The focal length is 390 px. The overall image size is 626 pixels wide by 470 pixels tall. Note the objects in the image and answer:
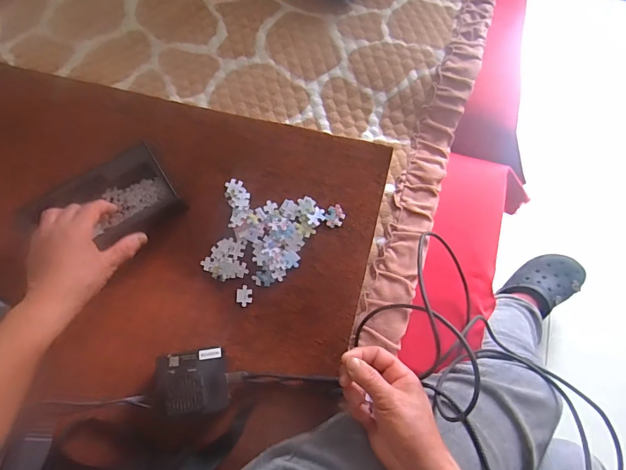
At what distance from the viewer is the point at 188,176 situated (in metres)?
0.536

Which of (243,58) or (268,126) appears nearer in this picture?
(268,126)

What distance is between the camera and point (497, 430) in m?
0.408

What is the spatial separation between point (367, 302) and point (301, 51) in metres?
0.413

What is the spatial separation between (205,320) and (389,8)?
0.582m

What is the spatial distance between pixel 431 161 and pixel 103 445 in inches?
21.86

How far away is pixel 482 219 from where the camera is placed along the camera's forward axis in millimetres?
572

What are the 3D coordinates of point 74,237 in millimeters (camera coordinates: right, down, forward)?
(-251, 2, 407)

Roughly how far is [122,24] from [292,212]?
0.445 metres

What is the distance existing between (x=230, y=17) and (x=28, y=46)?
0.330 meters

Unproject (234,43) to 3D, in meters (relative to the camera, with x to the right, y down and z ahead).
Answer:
(-0.128, -0.312, 0.632)

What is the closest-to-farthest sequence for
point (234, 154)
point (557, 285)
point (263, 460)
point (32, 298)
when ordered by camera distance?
point (32, 298)
point (263, 460)
point (234, 154)
point (557, 285)

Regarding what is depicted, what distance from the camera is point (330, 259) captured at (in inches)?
19.85

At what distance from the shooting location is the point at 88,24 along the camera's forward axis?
2.077ft

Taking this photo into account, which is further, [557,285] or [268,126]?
[557,285]

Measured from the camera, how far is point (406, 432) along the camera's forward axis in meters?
0.349

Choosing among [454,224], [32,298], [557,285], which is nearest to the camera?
[32,298]

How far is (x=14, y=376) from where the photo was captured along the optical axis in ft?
1.116

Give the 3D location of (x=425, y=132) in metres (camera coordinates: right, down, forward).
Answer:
(0.177, -0.160, 0.604)

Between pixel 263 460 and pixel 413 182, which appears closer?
pixel 263 460

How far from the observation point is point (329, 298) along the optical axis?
1.623 ft

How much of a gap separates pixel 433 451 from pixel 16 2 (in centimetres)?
89.9

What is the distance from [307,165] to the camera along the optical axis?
0.521 meters
